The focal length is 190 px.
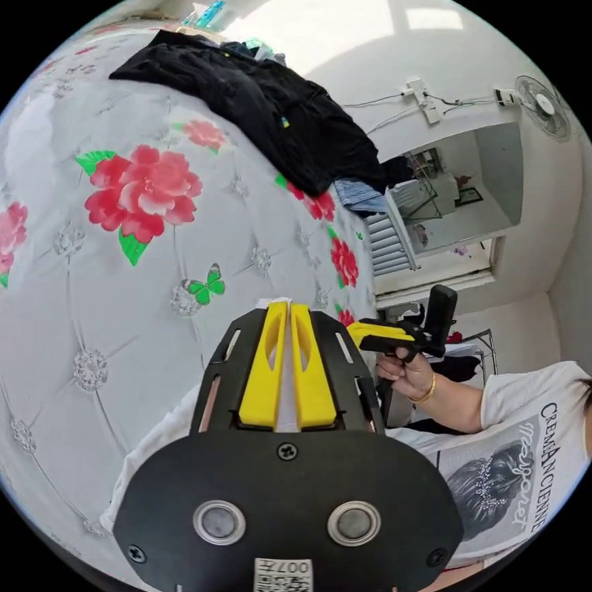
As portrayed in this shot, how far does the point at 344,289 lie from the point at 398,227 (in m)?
1.44

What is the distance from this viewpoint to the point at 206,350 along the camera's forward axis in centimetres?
17.0

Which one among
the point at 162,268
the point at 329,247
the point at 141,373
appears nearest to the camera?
the point at 141,373

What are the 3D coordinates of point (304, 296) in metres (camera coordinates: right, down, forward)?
(0.014, 0.001, 0.304)

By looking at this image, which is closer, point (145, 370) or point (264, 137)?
point (145, 370)

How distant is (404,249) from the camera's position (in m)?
1.62

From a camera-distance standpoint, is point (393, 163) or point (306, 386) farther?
point (393, 163)

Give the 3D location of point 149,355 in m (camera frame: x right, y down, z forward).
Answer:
(-0.126, 0.050, 0.128)

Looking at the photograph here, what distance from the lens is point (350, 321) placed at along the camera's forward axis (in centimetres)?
40.1

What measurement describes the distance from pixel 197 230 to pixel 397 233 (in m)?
1.75

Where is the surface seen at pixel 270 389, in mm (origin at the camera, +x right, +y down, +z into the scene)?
(-10, 36, 68)

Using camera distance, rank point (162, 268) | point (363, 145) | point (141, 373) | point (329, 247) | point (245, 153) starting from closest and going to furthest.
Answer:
point (141, 373), point (162, 268), point (245, 153), point (329, 247), point (363, 145)

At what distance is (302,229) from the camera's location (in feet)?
1.14

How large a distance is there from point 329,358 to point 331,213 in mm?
456

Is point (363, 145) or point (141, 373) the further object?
point (363, 145)

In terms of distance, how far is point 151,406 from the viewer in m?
0.12

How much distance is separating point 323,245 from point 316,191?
0.476 feet

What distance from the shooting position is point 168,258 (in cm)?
16.1

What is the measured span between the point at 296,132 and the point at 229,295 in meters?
0.46

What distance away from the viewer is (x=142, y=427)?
0.10m

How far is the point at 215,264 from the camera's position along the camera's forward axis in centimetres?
20.0

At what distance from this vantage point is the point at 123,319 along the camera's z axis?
0.12 meters

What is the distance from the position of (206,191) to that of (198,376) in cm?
21.9
